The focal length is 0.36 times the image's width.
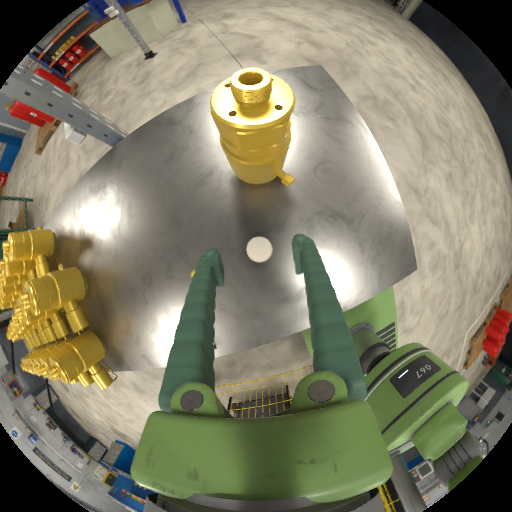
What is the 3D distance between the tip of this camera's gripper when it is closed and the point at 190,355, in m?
0.168

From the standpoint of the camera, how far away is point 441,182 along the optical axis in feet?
3.655

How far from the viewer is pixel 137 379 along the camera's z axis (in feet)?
4.820

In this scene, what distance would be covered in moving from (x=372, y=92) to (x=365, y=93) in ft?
0.383

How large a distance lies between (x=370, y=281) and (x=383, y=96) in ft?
6.840

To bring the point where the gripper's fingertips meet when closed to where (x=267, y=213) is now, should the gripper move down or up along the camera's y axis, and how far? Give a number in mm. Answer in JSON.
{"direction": "up", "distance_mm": 93}

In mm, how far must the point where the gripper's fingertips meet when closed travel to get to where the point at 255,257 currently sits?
146

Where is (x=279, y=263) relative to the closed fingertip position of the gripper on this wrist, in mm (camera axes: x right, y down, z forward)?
(50, 15, 167)

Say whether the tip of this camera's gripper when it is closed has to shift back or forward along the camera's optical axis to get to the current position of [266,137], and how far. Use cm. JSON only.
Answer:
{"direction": "back", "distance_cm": 4.5}

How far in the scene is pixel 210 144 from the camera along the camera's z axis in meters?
0.375

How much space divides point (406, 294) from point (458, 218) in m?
1.226

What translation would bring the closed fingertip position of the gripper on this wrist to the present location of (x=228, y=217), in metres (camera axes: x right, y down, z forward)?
(-0.062, -0.085, 0.159)

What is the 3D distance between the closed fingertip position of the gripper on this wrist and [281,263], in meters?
0.176

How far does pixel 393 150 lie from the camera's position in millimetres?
1121

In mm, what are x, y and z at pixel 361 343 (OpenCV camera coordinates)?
(463, 384, 652)

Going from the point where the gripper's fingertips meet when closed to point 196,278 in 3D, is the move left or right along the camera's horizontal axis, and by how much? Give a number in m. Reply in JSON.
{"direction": "left", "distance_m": 0.057}

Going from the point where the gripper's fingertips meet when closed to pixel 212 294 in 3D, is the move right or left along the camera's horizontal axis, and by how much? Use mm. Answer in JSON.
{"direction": "left", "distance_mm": 40}

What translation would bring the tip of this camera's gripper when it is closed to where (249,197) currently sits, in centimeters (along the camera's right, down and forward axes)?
(-1.6, -12.8, 15.3)

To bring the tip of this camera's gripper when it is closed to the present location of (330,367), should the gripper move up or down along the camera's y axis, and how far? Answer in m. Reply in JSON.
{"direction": "down", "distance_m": 0.042}

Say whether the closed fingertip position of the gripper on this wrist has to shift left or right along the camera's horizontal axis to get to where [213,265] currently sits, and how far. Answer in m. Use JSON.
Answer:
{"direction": "left", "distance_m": 0.048}
